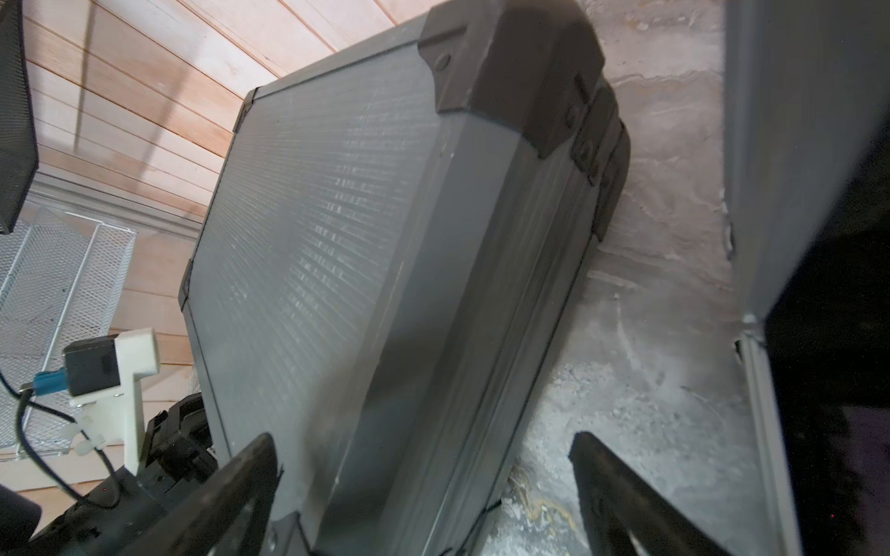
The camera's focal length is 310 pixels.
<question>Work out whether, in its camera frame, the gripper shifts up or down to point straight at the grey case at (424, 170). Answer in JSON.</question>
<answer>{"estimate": "up"}</answer>
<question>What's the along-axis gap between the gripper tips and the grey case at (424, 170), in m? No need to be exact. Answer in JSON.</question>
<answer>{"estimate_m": 0.03}</answer>
